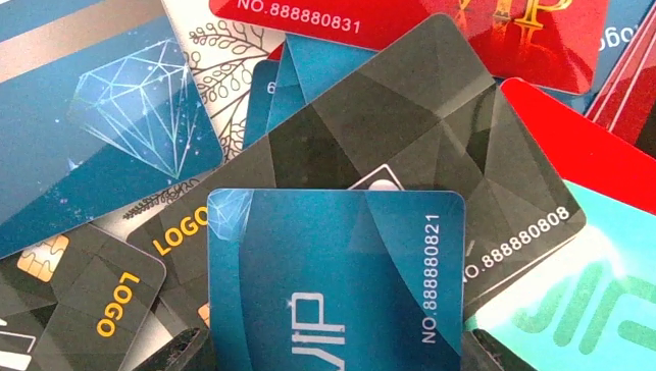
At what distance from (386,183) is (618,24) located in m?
0.063

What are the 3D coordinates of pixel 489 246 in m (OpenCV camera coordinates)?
(0.034, 0.013, 0.093)

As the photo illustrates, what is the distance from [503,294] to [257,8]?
82 mm

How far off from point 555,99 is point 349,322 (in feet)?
0.217

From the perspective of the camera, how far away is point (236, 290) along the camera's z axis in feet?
0.303

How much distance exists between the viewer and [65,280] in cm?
9.8

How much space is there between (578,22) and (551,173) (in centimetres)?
3.5

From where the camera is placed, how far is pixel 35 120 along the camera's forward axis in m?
0.099

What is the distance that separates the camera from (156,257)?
0.319 feet

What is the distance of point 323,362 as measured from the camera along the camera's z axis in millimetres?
91

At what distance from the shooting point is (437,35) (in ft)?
0.307

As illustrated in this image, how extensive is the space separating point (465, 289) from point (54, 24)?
0.109 metres

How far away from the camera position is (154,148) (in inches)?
3.89

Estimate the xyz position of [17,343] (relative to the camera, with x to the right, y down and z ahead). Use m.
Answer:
(-0.070, 0.036, 0.097)

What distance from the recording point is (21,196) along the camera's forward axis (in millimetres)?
98

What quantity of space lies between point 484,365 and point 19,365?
99 millimetres

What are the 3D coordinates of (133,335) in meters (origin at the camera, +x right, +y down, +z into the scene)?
(-0.043, 0.033, 0.097)

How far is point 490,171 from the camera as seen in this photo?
0.093 meters
